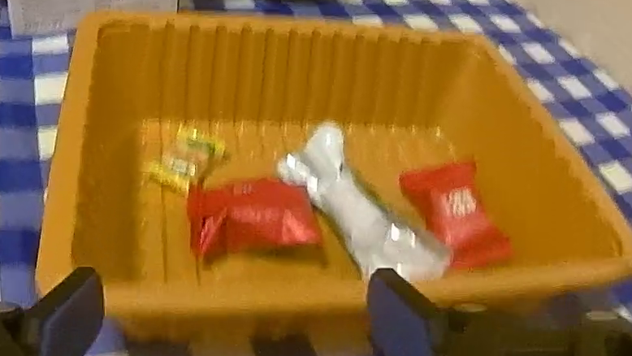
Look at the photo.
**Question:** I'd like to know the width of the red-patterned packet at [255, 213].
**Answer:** 36 mm

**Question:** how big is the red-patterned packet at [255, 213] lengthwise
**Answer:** 61 mm

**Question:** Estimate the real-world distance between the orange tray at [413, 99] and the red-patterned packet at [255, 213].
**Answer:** 167 mm

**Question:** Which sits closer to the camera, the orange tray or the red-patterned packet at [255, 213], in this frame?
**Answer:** the red-patterned packet

